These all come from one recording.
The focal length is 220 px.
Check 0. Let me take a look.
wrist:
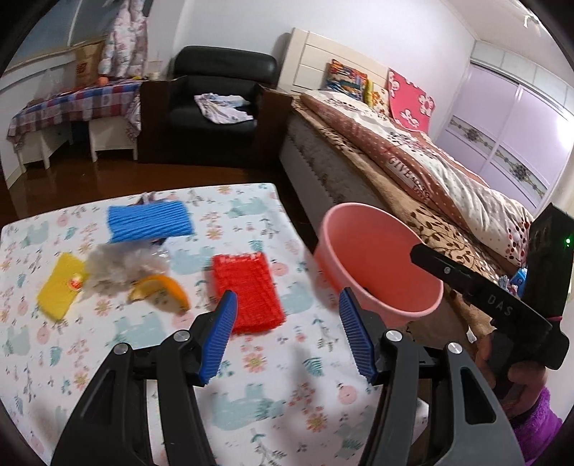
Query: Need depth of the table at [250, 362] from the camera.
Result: 18cm
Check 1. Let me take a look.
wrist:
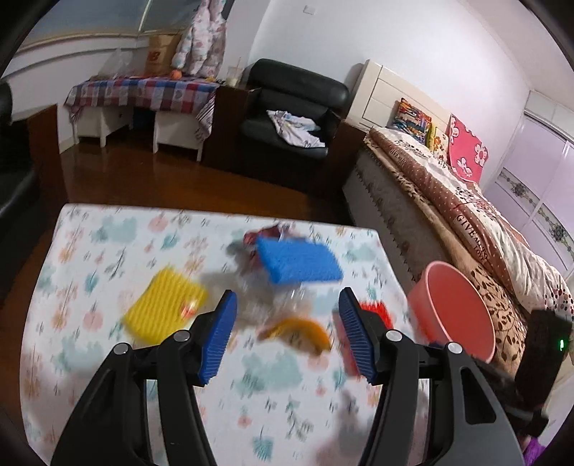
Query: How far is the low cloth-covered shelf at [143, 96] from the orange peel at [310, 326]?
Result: 154cm
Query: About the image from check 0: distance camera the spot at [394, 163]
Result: 60cm
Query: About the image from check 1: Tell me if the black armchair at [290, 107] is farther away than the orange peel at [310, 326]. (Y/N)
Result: Y
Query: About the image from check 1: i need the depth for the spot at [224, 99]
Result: 102cm
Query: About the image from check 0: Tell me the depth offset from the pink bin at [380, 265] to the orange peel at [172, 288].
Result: -24cm
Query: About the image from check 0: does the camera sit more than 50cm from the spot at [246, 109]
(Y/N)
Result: Y
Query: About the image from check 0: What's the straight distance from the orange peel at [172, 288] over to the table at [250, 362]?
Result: 10cm
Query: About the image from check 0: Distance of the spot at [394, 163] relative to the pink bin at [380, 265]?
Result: 36cm
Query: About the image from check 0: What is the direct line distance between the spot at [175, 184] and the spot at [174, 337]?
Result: 121cm
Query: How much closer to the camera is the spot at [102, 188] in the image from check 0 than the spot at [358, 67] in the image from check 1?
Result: 50cm
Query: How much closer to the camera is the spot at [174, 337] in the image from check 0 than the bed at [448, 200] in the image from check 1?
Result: 56cm
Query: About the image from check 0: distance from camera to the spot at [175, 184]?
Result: 109cm
